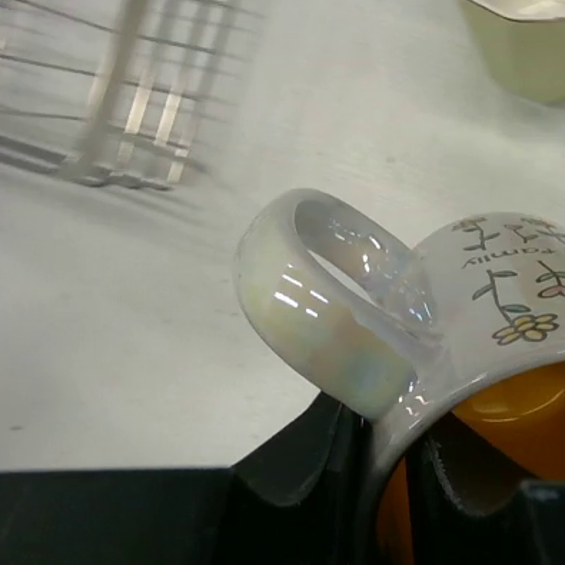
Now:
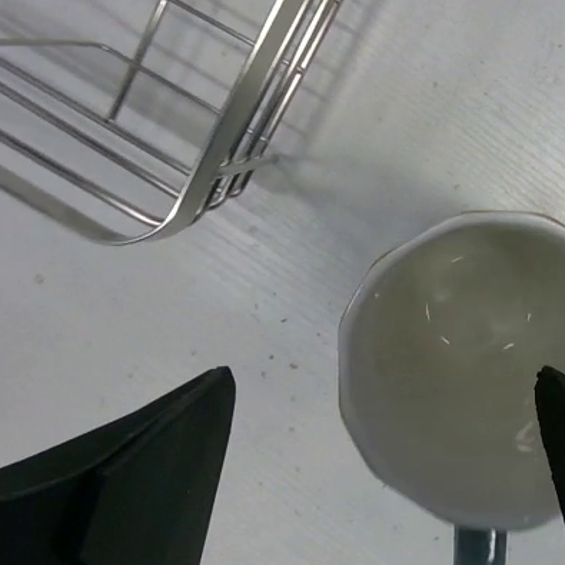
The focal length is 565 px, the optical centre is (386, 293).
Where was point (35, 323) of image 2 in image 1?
[84, 324]
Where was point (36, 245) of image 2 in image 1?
[84, 267]
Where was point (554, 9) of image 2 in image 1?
[382, 25]
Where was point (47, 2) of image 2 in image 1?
[87, 112]
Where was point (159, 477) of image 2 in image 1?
on the gripper
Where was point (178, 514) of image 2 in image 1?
on the gripper
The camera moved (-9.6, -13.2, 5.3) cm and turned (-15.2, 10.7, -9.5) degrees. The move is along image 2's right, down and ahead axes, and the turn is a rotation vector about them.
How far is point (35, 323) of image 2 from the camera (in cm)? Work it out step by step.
In image 1: (84, 324)
Lens distortion: small
With the camera's turn undone = (84, 324) rotated by (15.2, -10.7, 9.5) degrees = (-71, 97)
Parallax in y = 97 - 323 = -226 px
Pixels from centre = 97 - 293 = -196 px
Depth = (focal length * move down - pixels from centre * move ahead) / parallax = (565 * (-13.2) - (-196) * 5.3) / (-226) = (-7458 - (-1038.8)) / (-226) = -6419.2 / (-226) = 28.4 cm
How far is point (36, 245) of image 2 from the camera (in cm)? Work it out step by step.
In image 1: (84, 267)
Lens distortion: small
With the camera's turn undone = (84, 267) rotated by (15.2, -10.7, 9.5) degrees = (-72, 25)
Parallax in y = 25 - 245 = -220 px
Pixels from centre = 25 - 293 = -268 px
Depth = (focal length * move down - pixels from centre * move ahead) / parallax = (565 * (-13.2) - (-268) * 5.3) / (-220) = (-7458 - (-1420.4)) / (-220) = -6037.6 / (-220) = 27.4 cm
